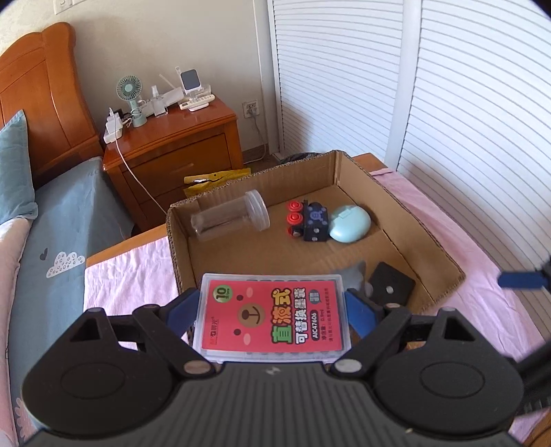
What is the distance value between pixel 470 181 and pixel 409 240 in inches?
13.30

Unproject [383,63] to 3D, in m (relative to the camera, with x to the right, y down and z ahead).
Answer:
(0.291, -0.440, 0.521)

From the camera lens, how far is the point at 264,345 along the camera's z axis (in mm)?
125

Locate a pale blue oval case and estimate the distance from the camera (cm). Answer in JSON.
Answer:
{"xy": [349, 224], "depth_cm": 30.2}

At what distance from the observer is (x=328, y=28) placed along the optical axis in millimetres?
623

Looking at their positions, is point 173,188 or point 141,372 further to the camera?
point 173,188

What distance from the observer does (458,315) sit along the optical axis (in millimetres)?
75

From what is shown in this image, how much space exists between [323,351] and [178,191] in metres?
0.867

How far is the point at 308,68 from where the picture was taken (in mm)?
840

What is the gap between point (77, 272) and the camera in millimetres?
438

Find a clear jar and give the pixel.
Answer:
(229, 216)

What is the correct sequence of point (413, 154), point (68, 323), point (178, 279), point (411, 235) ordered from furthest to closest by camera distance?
point (413, 154)
point (68, 323)
point (411, 235)
point (178, 279)

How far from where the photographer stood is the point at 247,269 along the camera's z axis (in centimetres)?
30.1

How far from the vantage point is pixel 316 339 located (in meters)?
0.125

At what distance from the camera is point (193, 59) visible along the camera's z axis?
2.932ft

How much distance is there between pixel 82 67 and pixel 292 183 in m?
1.029

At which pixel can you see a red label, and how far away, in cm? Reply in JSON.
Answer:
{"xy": [272, 316], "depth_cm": 13.4}

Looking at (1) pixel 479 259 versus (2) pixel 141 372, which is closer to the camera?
(2) pixel 141 372

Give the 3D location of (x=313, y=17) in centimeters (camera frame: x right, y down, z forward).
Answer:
(14.0, -73.1, 64.2)

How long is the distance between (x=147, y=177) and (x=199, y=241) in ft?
1.900
